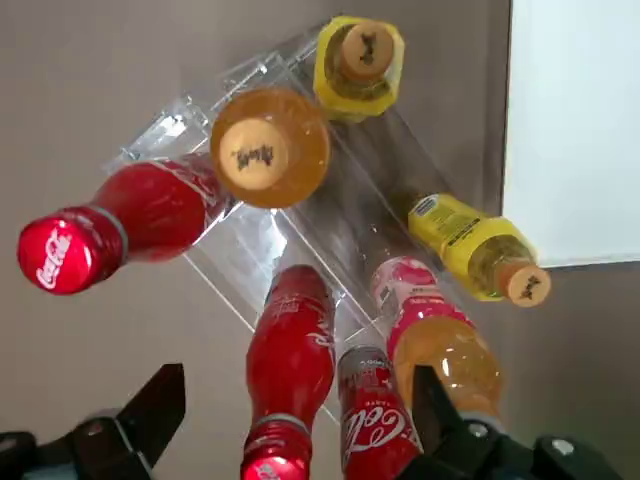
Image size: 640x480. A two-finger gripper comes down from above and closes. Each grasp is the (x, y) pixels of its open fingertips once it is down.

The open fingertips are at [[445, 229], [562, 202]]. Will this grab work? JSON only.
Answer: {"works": false, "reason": "misses"}

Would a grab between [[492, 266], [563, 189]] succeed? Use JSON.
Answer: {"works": false, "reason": "finger_hits_object"}

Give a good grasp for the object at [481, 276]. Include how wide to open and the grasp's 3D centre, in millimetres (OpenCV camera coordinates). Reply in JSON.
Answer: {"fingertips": [[470, 306], [533, 228]], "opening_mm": 71, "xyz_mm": [130, 17, 281]}

